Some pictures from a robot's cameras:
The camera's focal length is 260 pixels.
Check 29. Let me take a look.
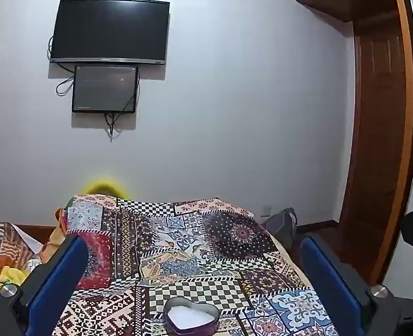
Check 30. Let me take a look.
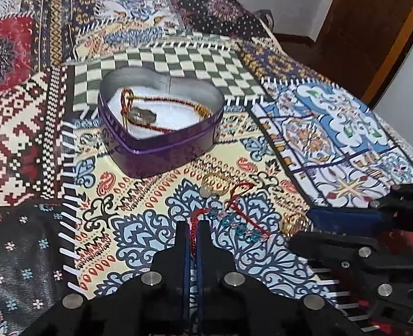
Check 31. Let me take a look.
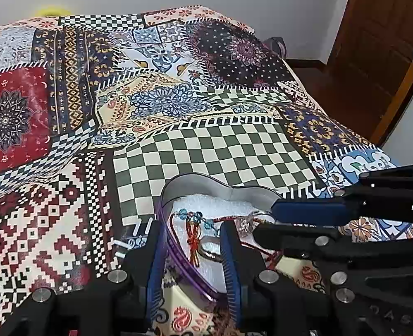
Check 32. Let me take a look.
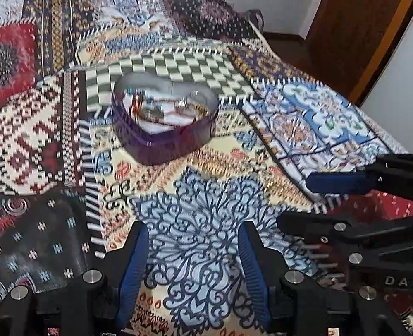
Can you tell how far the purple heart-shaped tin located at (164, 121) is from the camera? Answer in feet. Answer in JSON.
{"estimate_ft": 0.7}
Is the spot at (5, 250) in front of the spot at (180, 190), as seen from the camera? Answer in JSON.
{"estimate": true}
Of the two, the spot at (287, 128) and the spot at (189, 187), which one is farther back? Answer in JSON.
{"estimate": "spot at (287, 128)"}
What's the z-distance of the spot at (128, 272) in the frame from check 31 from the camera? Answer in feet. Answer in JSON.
{"estimate_ft": 0.3}
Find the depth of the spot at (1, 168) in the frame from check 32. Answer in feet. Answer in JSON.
{"estimate_ft": 0.6}
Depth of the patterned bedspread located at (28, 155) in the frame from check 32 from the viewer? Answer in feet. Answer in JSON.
{"estimate_ft": 0.6}
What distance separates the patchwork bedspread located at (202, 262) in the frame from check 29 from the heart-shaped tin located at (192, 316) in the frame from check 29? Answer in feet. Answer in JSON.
{"estimate_ft": 0.9}
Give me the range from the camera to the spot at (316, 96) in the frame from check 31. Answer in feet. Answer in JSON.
{"estimate_ft": 5.6}
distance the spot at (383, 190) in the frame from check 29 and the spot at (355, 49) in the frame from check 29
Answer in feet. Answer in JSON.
{"estimate_ft": 4.3}
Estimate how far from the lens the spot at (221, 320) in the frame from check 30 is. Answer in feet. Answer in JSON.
{"estimate_ft": 0.2}
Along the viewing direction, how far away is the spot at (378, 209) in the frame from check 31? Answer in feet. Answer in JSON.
{"estimate_ft": 0.4}
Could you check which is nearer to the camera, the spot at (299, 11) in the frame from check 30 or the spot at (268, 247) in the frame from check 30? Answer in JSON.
{"estimate": "spot at (268, 247) in the frame from check 30"}
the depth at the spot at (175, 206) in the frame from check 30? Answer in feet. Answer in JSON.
{"estimate_ft": 0.5}
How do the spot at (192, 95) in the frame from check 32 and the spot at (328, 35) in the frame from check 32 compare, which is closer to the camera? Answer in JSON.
{"estimate": "spot at (192, 95) in the frame from check 32"}
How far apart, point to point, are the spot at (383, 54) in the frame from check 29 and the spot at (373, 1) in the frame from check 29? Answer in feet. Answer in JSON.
{"estimate_ft": 1.5}
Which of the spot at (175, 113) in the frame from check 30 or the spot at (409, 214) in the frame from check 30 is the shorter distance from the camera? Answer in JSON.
{"estimate": "spot at (409, 214) in the frame from check 30"}
